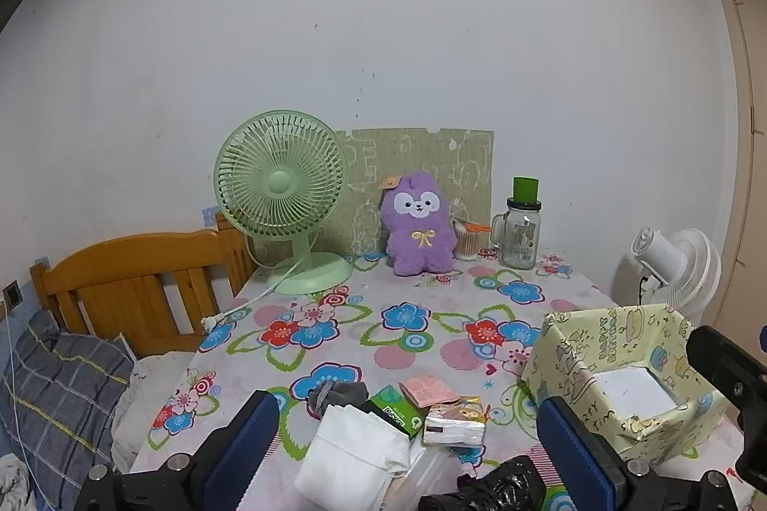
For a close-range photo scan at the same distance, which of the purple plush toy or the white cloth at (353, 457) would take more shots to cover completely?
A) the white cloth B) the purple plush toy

B

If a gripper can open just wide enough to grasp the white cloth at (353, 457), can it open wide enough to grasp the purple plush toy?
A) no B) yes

A

